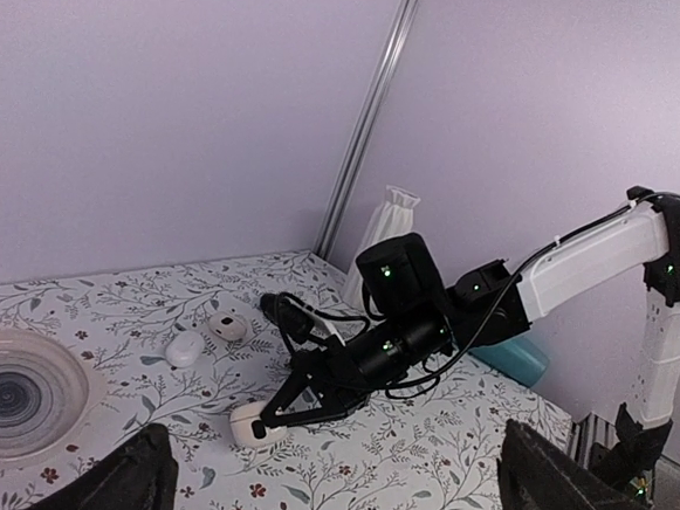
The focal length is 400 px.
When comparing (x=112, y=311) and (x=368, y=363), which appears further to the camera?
(x=112, y=311)

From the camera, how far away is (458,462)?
1.488 ft

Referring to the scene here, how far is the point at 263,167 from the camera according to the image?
2.443 ft

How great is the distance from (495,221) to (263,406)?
59.5 centimetres

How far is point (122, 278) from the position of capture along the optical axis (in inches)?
22.60

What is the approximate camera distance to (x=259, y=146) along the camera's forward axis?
711mm

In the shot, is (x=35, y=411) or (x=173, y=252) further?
(x=173, y=252)

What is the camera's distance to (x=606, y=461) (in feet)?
1.50

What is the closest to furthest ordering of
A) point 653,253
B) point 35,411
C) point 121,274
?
point 35,411, point 653,253, point 121,274

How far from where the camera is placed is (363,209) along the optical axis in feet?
3.11

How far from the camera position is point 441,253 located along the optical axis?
840 mm

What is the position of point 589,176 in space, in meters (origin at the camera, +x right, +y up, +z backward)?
(0.467, 0.146, -0.639)

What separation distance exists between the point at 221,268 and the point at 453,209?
48.5 centimetres

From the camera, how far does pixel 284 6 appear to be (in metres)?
0.59

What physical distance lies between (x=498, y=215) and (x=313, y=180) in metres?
0.41

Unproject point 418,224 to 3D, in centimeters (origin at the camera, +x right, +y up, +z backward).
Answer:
(17.3, 6.8, -86.6)

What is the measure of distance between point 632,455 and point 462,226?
547 millimetres

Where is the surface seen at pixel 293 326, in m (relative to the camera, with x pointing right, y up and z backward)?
(-0.048, -0.074, -0.403)

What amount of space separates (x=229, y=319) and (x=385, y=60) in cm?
67.2

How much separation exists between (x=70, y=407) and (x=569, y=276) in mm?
509

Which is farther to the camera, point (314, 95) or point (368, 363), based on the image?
point (314, 95)

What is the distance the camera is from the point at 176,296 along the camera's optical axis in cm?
59.3

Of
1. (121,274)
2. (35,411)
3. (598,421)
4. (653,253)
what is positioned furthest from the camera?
(598,421)
